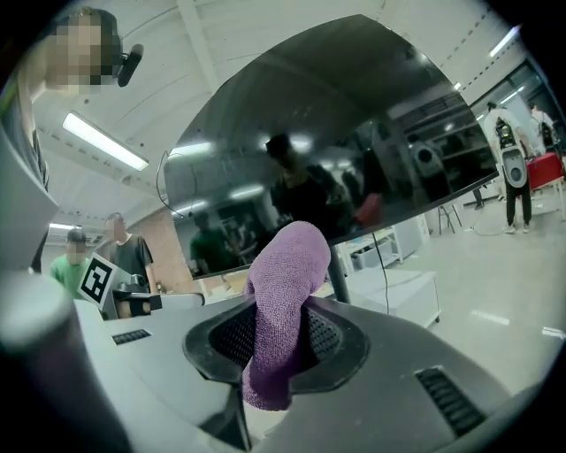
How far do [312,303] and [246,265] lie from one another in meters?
0.371

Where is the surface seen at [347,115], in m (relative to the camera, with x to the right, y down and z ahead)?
(0.152, -0.256, 0.233)

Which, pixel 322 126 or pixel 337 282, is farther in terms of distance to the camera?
pixel 337 282

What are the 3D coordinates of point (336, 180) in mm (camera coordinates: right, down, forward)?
(124, -103, 273)

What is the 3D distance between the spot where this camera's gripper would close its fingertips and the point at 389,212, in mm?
278

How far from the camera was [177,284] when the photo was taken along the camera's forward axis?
7.201 ft

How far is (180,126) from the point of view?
133.0 centimetres

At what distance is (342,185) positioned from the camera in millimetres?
268

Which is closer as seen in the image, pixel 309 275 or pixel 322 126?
pixel 309 275

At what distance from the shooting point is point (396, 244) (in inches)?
68.11

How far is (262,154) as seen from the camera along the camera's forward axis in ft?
1.121

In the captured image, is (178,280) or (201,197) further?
(178,280)

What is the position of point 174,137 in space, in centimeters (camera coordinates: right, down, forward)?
(-155.4, -132.9, 143.5)

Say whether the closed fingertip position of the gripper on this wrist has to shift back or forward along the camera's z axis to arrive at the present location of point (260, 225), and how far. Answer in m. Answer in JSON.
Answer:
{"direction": "forward", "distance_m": 0.271}

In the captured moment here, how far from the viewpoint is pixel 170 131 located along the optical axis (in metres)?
1.302

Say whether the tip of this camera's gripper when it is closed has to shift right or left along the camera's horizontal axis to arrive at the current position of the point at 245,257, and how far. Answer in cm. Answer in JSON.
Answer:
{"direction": "left", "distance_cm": 10.6}

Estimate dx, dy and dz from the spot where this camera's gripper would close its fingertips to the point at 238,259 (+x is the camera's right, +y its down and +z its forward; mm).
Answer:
(-135, 55, 328)

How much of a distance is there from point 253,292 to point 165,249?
322.7 centimetres

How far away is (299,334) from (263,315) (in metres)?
0.029

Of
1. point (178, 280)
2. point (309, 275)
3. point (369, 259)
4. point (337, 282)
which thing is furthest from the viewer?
point (178, 280)

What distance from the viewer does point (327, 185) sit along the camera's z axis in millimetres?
283

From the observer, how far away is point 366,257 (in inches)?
66.46

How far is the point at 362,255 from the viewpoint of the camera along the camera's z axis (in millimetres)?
1698

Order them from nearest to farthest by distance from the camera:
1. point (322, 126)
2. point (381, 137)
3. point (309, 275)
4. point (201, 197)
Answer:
point (309, 275) < point (381, 137) < point (322, 126) < point (201, 197)

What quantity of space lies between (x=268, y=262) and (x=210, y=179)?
0.470 metres

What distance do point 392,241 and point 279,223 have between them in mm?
2328

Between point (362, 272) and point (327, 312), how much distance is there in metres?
1.802
